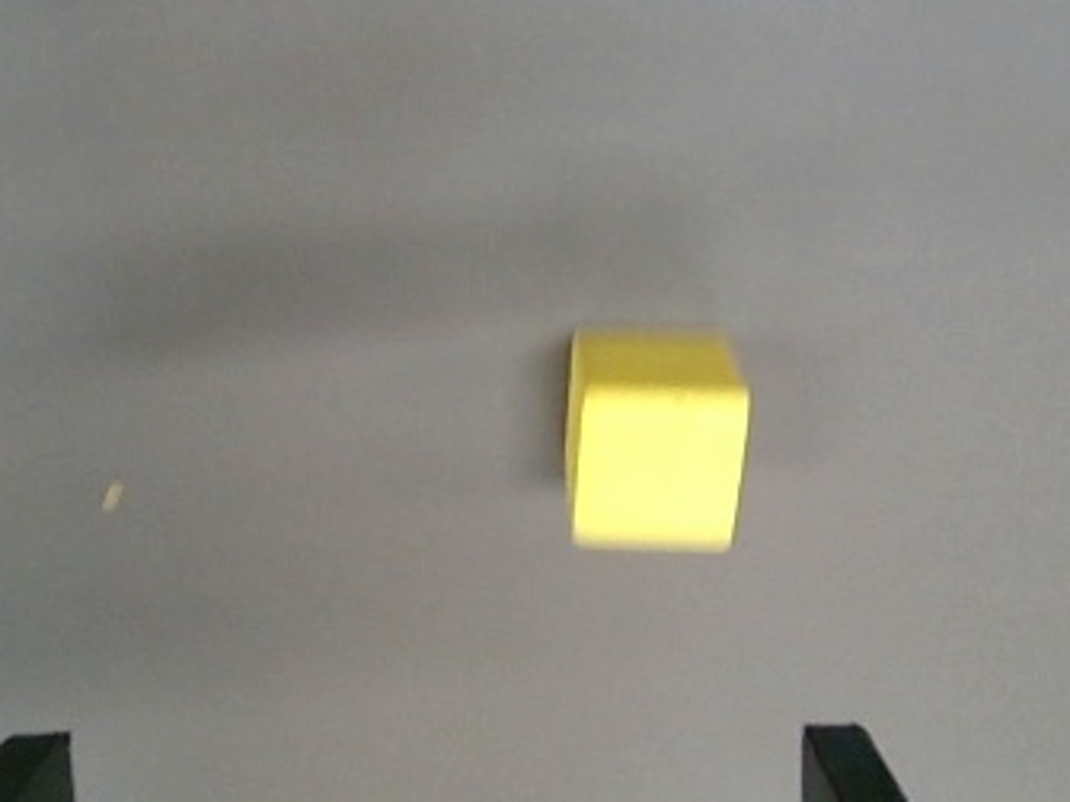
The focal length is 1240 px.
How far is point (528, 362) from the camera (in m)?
0.41
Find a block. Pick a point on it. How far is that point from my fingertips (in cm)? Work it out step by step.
Where the fingertips would meet: at (440, 752), depth ≈ 16.4 cm
Block: at (653, 442), depth ≈ 36.8 cm
Forward = object depth - fingertip depth = 36.8 - 16.4 = 20.4 cm
Right of the fingertips ≈ 5.0 cm
Down from the fingertips ≈ -1.8 cm
Straight-line distance = sqrt(forward^2 + right^2 + down^2) = sqrt(20.4^2 + 5.0^2 + (-1.8)^2) = 21.1 cm
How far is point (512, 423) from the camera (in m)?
0.42
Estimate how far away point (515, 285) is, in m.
0.40
